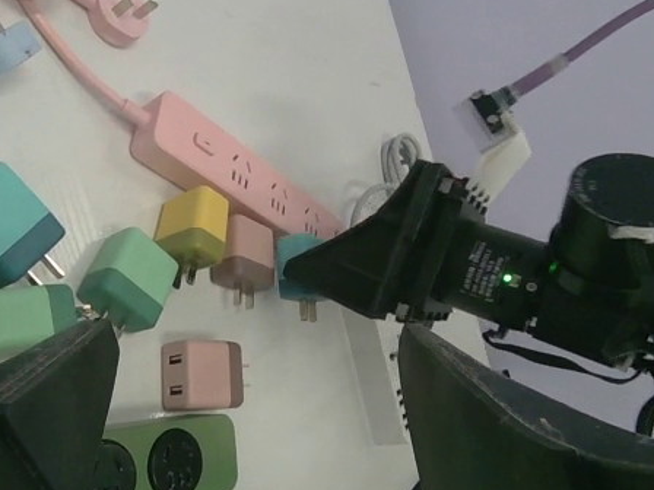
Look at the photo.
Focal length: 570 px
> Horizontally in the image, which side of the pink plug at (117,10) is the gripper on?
right
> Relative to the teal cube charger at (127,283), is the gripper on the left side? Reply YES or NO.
NO
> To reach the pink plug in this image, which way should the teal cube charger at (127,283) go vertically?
up
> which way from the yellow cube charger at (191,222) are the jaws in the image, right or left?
right
